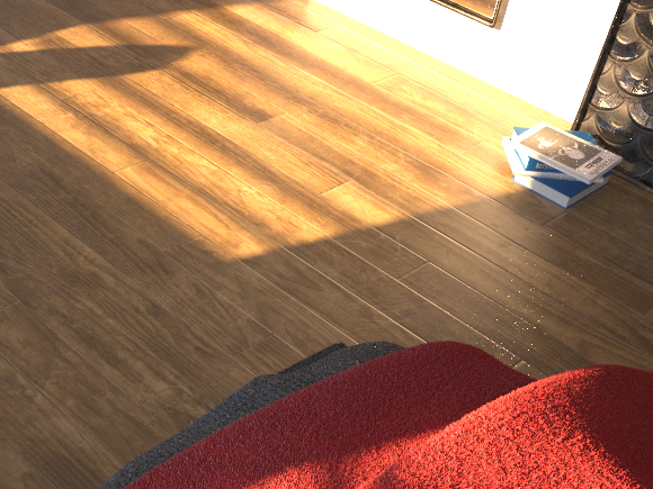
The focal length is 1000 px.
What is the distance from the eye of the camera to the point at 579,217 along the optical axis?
2.49 meters

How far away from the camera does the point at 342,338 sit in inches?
77.8

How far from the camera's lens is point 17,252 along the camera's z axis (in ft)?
6.70

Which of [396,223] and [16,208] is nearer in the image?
[16,208]

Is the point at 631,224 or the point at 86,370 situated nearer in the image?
the point at 86,370

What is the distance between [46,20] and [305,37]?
2.56 feet

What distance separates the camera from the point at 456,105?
2.90 m

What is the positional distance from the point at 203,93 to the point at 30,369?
1.18 metres

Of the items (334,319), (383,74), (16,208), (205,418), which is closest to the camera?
(205,418)

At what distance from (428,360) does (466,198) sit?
1306 mm

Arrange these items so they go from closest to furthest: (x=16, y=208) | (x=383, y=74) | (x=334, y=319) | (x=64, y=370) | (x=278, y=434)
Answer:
(x=278, y=434) < (x=64, y=370) < (x=334, y=319) < (x=16, y=208) < (x=383, y=74)

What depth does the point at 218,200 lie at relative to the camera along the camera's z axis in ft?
7.60

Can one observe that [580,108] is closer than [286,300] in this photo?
No

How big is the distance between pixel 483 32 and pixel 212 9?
0.84 m

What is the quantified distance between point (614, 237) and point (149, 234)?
110 centimetres

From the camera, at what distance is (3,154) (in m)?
2.34

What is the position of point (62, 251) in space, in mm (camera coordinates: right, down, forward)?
(-555, 12, 2068)

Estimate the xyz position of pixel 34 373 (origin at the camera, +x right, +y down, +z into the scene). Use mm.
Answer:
(-528, 232, 1755)

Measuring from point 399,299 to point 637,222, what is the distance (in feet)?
2.43

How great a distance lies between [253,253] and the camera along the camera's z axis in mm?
2166

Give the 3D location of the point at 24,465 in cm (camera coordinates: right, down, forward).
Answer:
(-50, 36, 157)

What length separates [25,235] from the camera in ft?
6.87

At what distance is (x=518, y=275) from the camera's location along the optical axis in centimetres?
225
